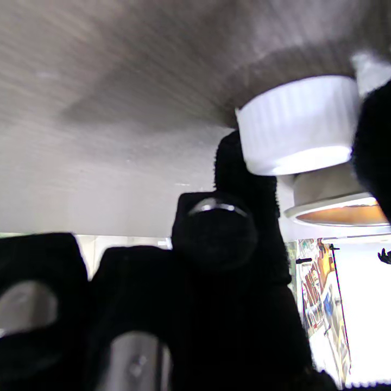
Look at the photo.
Let me check the distance from point (165,191) to the white cap at pixel (297,126).
1. 0.9 inches 2. 2.0 inches 3. 4.3 inches 4. 0.4 inches
3.
Checking: how far is the white cap at pixel (297,126) from my camera right now?
1. 1.6 inches 2. 3.2 inches 3. 0.8 inches 4. 6.3 inches
2.
Measure how much further back point (186,141) is relative to point (9,251).
1. 5.0 inches 2. 2.3 inches 3. 0.5 inches 4. 1.1 inches
4.
Please report the distance between the lens and point (165,191).
1. 7.0 inches 2. 14.5 inches
1.
Along the viewing direction, how far away is point (155,263)?
1. 6.1 inches 2. 3.0 inches
2.
